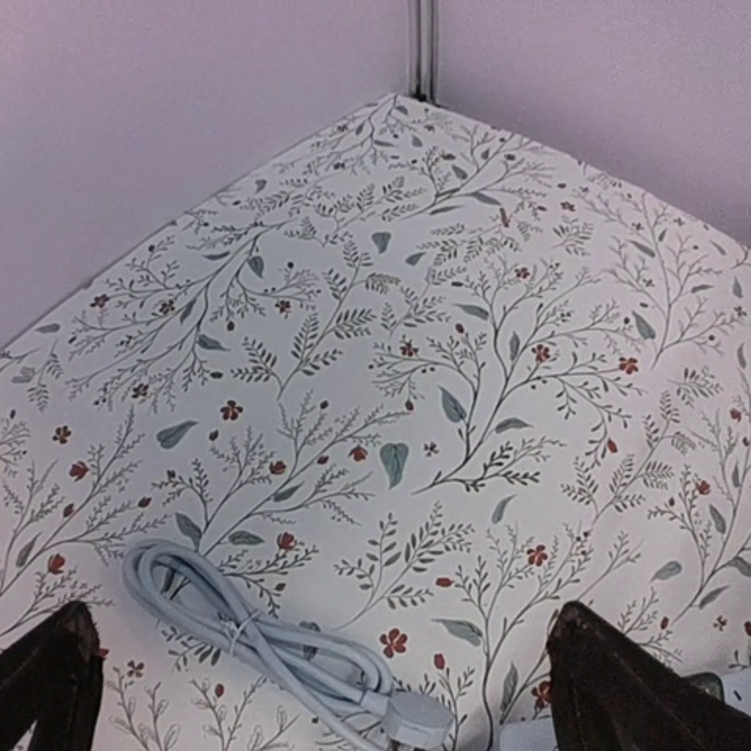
<question>Report the plug near column 418, row 720's offset above or below the gripper's aim line in the tool frame. Answer in centimeters.</question>
<answer>Down by 17.2 cm.</answer>
<question>Report the white power strip's offset above or below the gripper's aim line in the tool frame. Answer in centimeters.</question>
<answer>Down by 16.9 cm.</answer>
<question>Looking at the gripper, is the plug near column 418, row 720 off to its left or its right?</question>
<answer>Right.</answer>
<question>How much approach distance remains between the fingertips and the plug near column 418, row 720 in centimeters?</question>
<answer>7.0 cm.</answer>
<question>How far ahead of the fingertips, in the direction they point, is the white power strip in centimeters?</question>
<answer>4.9 cm.</answer>
<question>Is the gripper currently to the right of the white power strip, so that it must move left? (yes/no)</question>
<answer>No.</answer>
